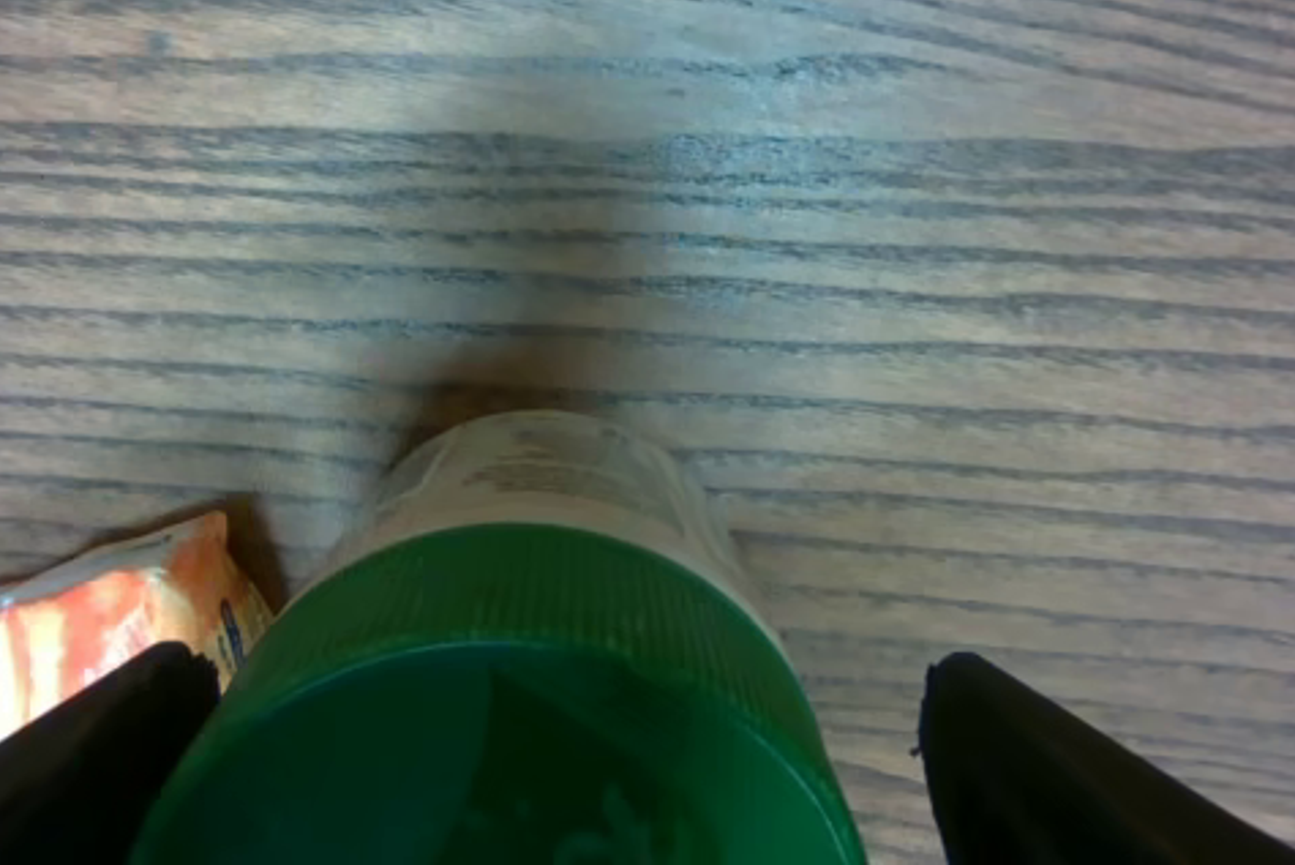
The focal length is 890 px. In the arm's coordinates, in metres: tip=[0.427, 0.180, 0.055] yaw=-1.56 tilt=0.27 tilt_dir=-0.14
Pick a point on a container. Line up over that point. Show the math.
Container: at (516, 699)
Going straight down, the gripper lands at: (587, 695)
Offset right in the picture ≈ -0.007 m
Offset up in the picture ≈ 0.015 m
Picture right, in the arm's axes = (cos(yaw), sin(yaw)) = (cos(-1.56), sin(-1.56)) = (0.011, -1.000)
Picture up, in the arm's axes = (-sin(yaw), cos(yaw)) = (1.000, 0.011)
Move = offset right · picture right + offset up · picture up = -0.007 · (0.011, -1.000) + 0.015 · (1.000, 0.011) = (0.015, 0.007) m
New position = tip + move = (0.427, 0.180) + (0.015, 0.007) = (0.442, 0.187) m
Length of the move = √(0.015² + 0.007²) = 0.017 m
Lined up before moving (within 0.02 m)? 0.017 < 0.02, so yes
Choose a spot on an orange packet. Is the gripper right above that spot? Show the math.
Orange packet: at (36, 637)
Going straight down, the gripper lands at: (587, 695)
Offset right in the picture ≈ -0.080 m
Offset up in the picture ≈ -0.010 m (measured in the arm's xy plane; from this camera angle, the point appears above the landing spot)
Picture right, in the arm's axes = (cos(yaw), sin(yaw)) = (cos(-1.56), sin(-1.56)) = (0.011, -1.000)
Picture up, in the arm's axes = (-sin(yaw), cos(yaw)) = (1.000, 0.011)
Move = offset right · picture right + offset up · picture up = -0.080 · (0.011, -1.000) + (-0.010) · (1.000, 0.011) = (-0.011, 0.080) m
New position = tip + move = (0.427, 0.180) + (-0.011, 0.080) = (0.416, 0.260) m
Length of the move = √((-0.011)² + 0.080²) = 0.081 m
Lined up (within 0.02 m)? 0.081 ≥ 0.02, so no
